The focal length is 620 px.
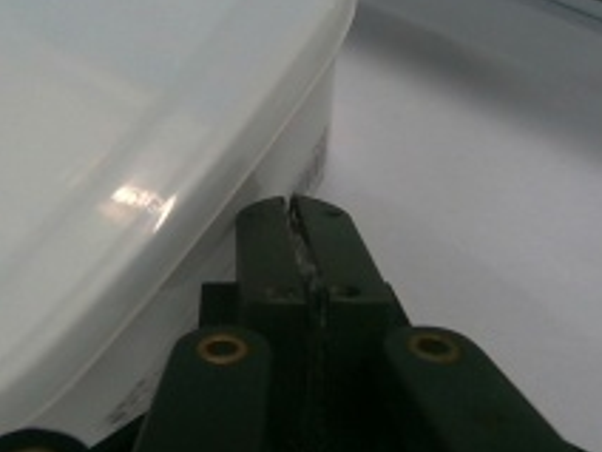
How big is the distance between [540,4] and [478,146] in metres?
0.05

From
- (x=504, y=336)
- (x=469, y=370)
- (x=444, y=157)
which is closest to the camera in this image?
(x=469, y=370)

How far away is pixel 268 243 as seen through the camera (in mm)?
89

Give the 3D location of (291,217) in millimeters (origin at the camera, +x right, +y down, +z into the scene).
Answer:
(-2, -1, 99)

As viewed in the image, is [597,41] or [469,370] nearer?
[469,370]

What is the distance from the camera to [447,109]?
16.1 cm

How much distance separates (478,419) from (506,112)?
11.5cm

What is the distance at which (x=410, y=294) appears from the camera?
139 millimetres

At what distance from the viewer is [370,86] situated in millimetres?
166

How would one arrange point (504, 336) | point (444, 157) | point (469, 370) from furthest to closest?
point (444, 157) > point (504, 336) > point (469, 370)

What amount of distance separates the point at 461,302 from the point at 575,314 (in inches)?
0.89

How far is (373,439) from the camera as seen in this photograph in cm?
7.6

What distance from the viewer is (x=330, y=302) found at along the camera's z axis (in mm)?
75

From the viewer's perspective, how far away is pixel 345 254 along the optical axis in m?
0.09

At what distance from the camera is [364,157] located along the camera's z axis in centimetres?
15.6

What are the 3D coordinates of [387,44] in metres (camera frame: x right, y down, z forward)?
(0.023, -0.050, 0.173)

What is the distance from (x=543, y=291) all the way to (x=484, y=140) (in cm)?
4.0

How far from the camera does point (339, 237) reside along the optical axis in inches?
3.60

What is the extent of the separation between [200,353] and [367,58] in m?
0.12

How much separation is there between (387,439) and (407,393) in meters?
0.01

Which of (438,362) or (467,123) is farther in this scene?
(467,123)

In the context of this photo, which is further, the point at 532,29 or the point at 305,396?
the point at 532,29

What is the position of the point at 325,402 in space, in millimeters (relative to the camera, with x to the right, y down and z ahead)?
(3, 22, 77)
